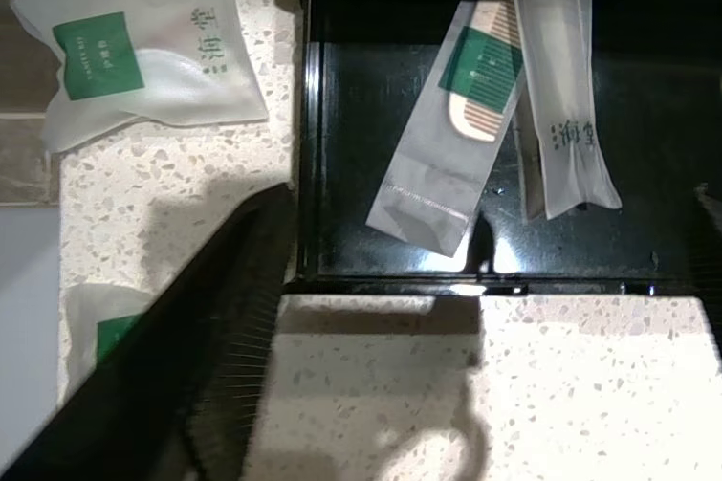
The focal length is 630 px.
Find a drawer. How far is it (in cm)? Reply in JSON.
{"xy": [688, 128], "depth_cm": 26.9}
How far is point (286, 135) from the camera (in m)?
0.268
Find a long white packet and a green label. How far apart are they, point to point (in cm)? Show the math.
Long white packet: at (565, 109), depth ≈ 25.3 cm
Green label: at (127, 62), depth ≈ 23.5 cm
Gap in the image plane ≈ 16.9 cm
Depth gap = 25.3 − 23.5 = 1.8 cm
Straight-line distance = √(gap in the image plane² + depth gap²) = √(16.9² + 1.8²) = 17.0 cm
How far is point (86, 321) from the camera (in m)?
0.242
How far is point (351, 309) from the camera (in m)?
0.265
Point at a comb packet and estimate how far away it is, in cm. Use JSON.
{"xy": [448, 128], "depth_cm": 25.5}
